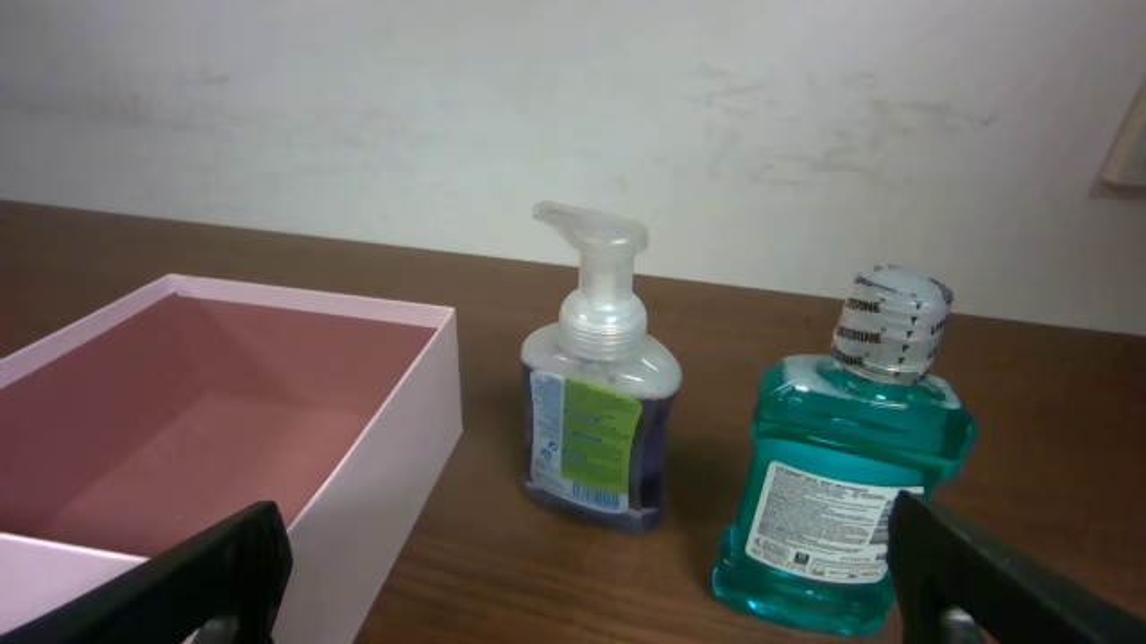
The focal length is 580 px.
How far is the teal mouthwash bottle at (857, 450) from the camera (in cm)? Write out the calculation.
Real span ≈ 7.3 cm
Edges: (752, 423), (955, 476)
Span in pixels = √((955 − 752)² + (476 − 423)²) = 210 px
Distance = focal length × real span / span in pixels = 580 × 7.3 / 210 = 20.2 cm
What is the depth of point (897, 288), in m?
0.188
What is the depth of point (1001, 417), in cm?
42.3
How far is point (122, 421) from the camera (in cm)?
34.2
